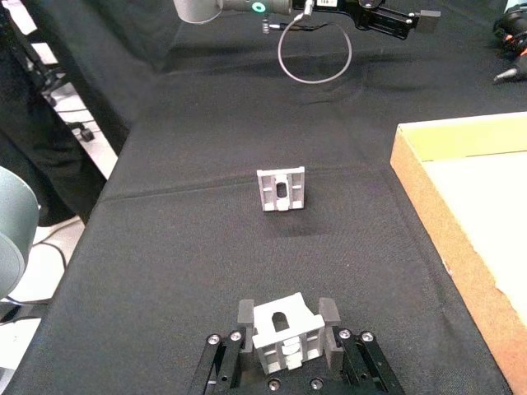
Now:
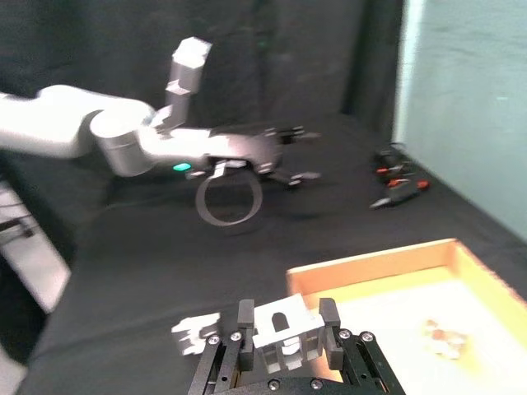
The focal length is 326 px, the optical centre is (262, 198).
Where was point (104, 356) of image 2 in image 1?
[170, 207]
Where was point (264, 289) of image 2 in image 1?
[356, 156]
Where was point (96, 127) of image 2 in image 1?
out of view
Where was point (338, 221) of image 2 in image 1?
[446, 95]
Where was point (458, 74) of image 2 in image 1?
out of view
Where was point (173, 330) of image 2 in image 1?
[253, 175]
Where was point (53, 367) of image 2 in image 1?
[116, 212]
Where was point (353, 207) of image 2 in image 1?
[466, 82]
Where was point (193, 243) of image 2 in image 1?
[266, 109]
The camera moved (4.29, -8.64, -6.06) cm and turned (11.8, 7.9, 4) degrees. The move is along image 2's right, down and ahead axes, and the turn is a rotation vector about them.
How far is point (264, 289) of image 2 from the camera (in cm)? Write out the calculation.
In image 1: (356, 156)
Lens distortion: small
Corrected for the turn = (356, 156) rotated by (-11.8, -7.9, -4) degrees = (308, 219)
Shift in y = 219 - 289 = -70 px
Pixels from centre = 219 - 198 = 21 px
Depth = (focal length · move down - pixels from centre · move ahead) / shift = (326 · (-8.64) - 21 · (-6.06)) / (-70) = (-2816.64 - (-127.26)) / (-70) = -2689.38 / (-70) = 38.4 cm
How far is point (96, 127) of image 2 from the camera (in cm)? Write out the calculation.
In image 1: out of view, so can't triangulate
Depth by eye ≈ 40.6 cm
